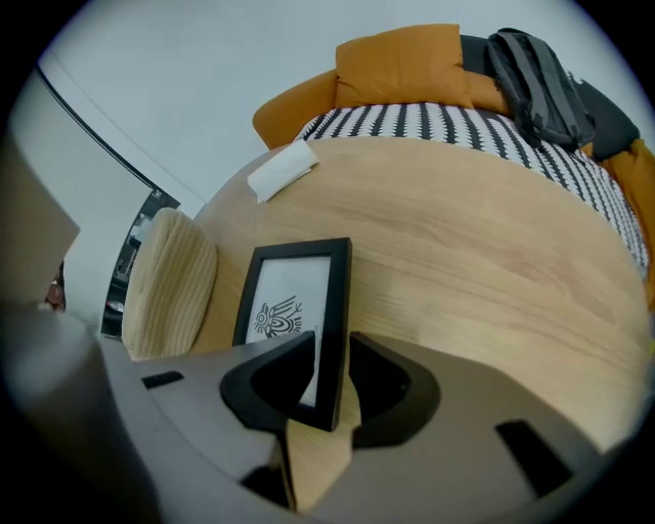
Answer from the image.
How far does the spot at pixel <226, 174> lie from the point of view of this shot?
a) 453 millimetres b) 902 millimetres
b

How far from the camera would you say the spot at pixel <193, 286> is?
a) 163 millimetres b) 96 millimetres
a

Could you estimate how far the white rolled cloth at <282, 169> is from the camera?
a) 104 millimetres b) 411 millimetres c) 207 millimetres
c

